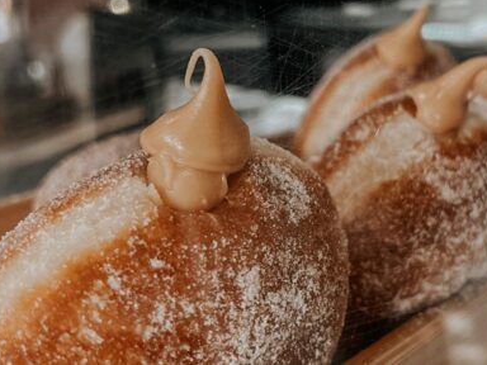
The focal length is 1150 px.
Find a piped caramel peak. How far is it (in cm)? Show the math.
Pixel: (197, 142)
Opposite edges: (181, 208), (216, 57)
Size in the image = √((216 − 181)² + (208 − 57)²) = 155 px
Physical size ≈ 4.3 cm
Depth = focal length × physical size ÷ size in the image = 1150 × 4.3 ÷ 155 = 31.9 cm
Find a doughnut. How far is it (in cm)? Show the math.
Pixel: (425, 195)
Opposite edges: (379, 320), (476, 58)
Size in the image = √((476 − 379)² + (320 − 58)²) = 279 px
Physical size ≈ 10.1 cm
Depth = focal length × physical size ÷ size in the image = 1150 × 10.1 ÷ 279 = 41.6 cm
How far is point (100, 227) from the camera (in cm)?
31.4
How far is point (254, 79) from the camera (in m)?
0.353
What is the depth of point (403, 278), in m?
0.414
